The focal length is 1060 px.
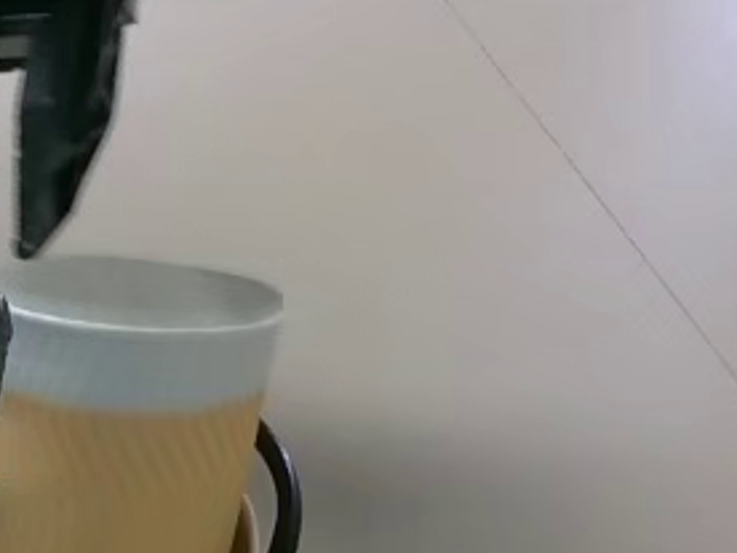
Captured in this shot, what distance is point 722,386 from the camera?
17.62 inches

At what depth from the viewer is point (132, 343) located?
0.628 feet

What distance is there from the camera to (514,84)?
2.091ft

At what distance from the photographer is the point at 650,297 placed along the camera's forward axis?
0.49 meters

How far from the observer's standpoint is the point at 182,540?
0.21 meters

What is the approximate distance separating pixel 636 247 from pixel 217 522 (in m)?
0.34

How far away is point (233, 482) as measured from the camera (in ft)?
0.73

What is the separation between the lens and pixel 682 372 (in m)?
0.45

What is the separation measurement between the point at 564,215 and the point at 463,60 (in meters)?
0.17

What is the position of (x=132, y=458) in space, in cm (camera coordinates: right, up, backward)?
(-4.5, -3.5, -20.0)

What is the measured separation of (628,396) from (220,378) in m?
0.27

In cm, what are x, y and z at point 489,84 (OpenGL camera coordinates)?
(7.2, 11.5, -63.6)

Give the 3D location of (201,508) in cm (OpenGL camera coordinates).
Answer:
(-3.4, -4.7, -21.6)

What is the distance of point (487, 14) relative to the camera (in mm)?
714

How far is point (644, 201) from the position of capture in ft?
1.80
